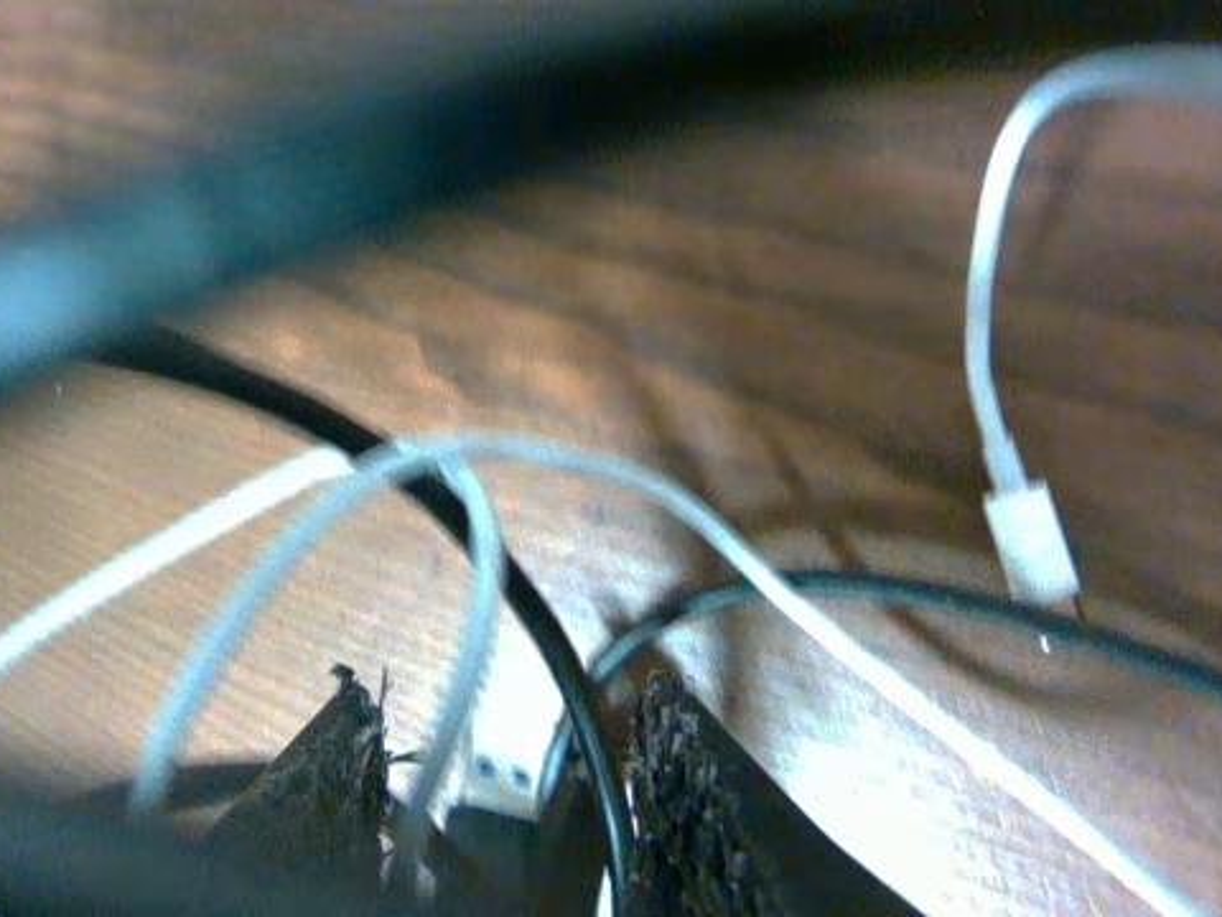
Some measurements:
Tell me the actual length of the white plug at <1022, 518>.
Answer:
1.9 centimeters
